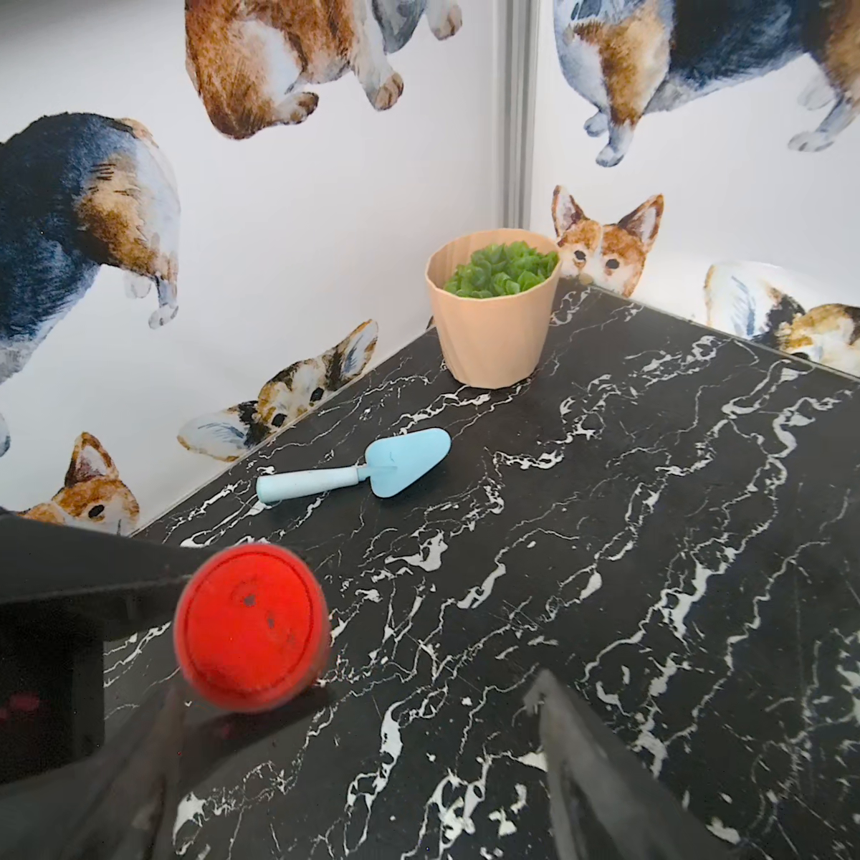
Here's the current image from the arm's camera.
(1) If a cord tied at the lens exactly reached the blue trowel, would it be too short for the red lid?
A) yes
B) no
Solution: B
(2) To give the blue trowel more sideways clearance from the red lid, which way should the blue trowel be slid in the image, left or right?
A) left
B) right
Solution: B
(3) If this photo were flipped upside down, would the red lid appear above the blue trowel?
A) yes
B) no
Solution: A
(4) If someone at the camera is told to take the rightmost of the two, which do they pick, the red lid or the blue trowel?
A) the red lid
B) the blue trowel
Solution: B
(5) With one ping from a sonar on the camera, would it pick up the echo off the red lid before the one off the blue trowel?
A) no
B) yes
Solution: B
